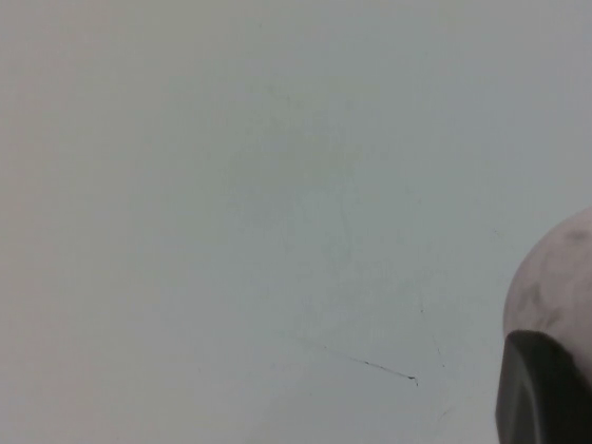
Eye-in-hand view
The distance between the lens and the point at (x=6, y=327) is 39 centimetres.
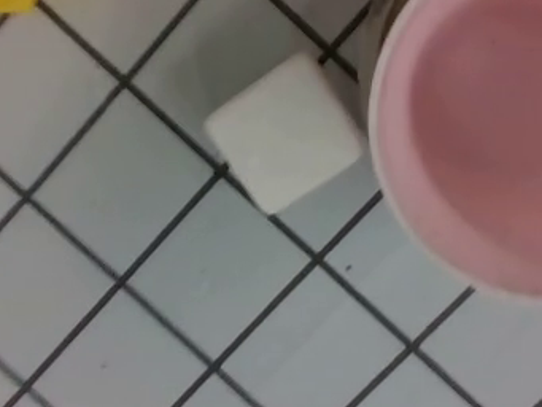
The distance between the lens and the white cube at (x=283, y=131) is 26 centimetres.
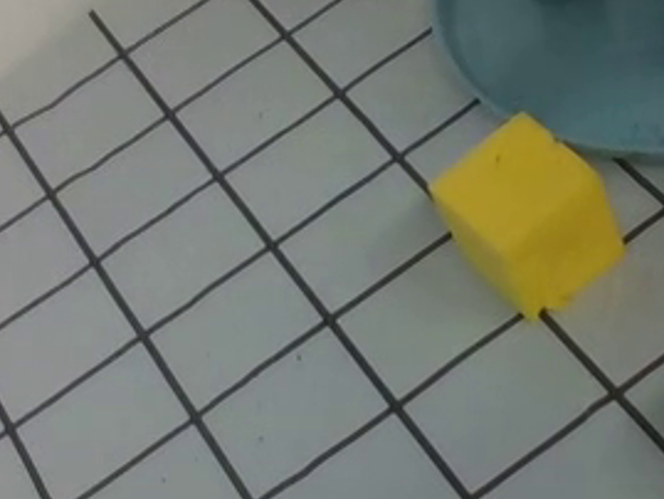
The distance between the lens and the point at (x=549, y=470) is 38 centimetres.
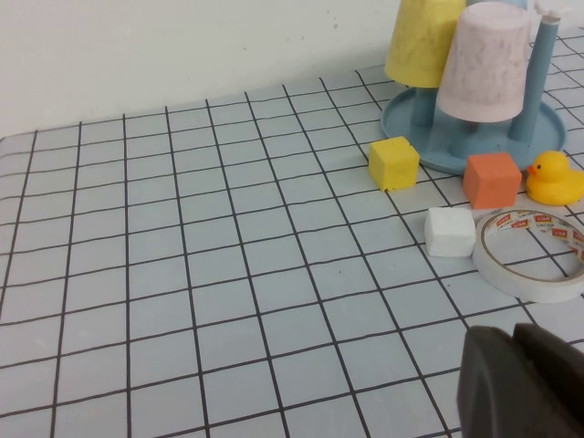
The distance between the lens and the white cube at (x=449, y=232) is 44 centimetres.
